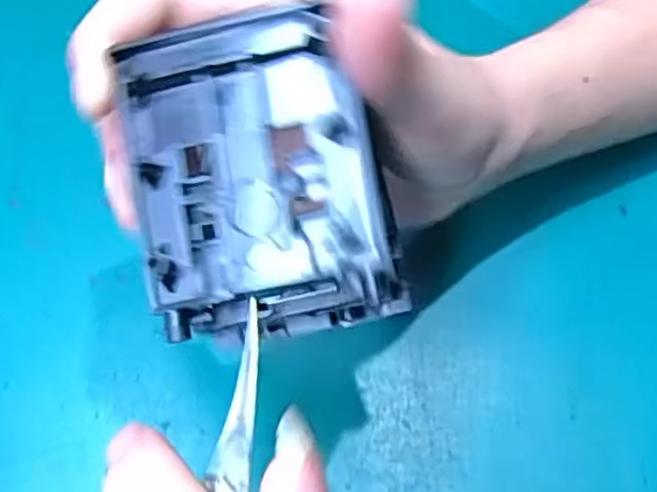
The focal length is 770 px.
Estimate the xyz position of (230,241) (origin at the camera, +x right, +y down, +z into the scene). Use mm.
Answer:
(-21, -1, 168)

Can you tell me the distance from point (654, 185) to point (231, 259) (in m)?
0.23

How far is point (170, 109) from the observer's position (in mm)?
179

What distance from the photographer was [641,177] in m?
0.33

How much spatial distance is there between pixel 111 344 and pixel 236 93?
13.5cm

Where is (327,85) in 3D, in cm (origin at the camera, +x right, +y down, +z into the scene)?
(0.0, -3.7, 17.5)

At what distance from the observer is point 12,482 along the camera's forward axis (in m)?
0.26

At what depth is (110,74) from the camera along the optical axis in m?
0.18

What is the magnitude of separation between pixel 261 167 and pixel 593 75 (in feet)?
0.49

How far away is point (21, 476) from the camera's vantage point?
0.841ft

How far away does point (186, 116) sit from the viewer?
178 millimetres

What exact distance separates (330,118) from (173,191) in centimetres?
4.0

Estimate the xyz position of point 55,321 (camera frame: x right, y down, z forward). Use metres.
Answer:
(-0.100, 0.028, 0.281)

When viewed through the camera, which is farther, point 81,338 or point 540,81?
point 81,338

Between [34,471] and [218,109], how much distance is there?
0.15 meters

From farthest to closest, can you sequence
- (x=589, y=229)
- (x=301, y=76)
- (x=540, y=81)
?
1. (x=589, y=229)
2. (x=540, y=81)
3. (x=301, y=76)

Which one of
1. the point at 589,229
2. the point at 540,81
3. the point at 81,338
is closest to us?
the point at 540,81

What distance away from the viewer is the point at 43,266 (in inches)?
11.61

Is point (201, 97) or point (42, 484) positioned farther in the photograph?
point (42, 484)

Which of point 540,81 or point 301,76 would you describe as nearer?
point 301,76

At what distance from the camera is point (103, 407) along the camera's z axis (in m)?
0.27

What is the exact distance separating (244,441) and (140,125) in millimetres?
80

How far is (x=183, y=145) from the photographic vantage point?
17.7 cm
